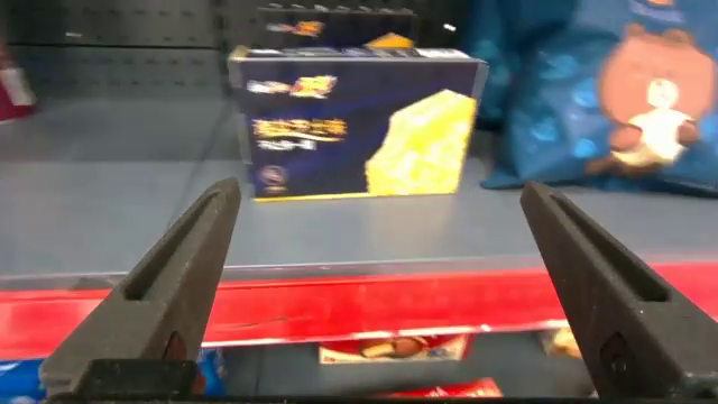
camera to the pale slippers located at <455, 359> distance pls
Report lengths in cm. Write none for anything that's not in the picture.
none
Tell me the distance from the viewpoint to the spot at pixel <629, 45>. Report lengths in cm.
25.2cm.
I want to know how far the blue bag located at <611, 95> is from the camera. Report lengths in cm. Write none for anything that's not in the picture.
25.7cm.
